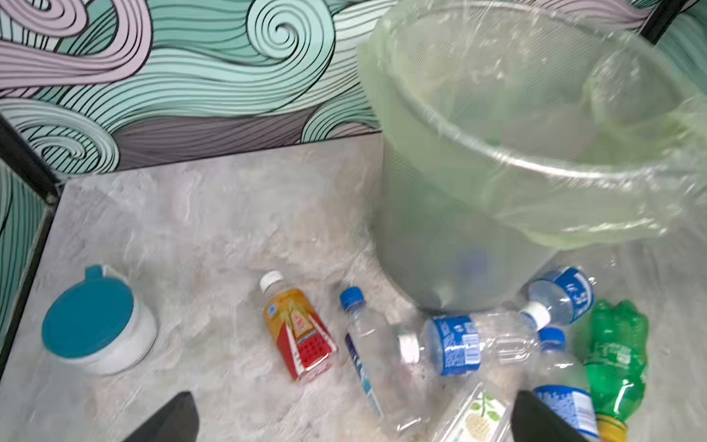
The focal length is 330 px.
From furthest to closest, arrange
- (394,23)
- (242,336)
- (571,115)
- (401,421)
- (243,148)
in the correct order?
1. (243,148)
2. (242,336)
3. (571,115)
4. (401,421)
5. (394,23)

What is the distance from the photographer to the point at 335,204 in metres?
0.55

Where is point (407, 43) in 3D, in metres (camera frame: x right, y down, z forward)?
(0.055, -0.170, 0.333)

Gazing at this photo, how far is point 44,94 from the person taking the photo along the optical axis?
18.87 inches

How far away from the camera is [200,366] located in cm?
40.0

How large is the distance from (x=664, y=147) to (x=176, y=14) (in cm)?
56.8

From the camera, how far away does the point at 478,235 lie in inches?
11.95

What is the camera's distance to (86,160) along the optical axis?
57.0 cm

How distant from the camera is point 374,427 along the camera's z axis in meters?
0.37

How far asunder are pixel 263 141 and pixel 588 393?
2.000 ft

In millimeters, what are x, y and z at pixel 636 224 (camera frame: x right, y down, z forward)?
(206, 2, 236)

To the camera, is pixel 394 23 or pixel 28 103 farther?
pixel 28 103

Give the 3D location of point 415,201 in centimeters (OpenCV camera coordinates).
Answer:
(6.2, -1.8, 32.7)

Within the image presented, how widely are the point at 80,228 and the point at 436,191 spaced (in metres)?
0.54

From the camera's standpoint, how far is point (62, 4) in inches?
16.25

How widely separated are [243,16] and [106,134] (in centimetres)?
29.9

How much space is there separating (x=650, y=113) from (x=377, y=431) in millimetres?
397

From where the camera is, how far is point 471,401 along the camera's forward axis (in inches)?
13.14

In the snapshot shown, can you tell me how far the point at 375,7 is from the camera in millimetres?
523

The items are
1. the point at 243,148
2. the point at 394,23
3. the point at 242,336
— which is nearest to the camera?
the point at 394,23

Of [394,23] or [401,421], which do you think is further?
[401,421]

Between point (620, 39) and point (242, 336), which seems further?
point (242, 336)

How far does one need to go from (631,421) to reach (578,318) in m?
0.12
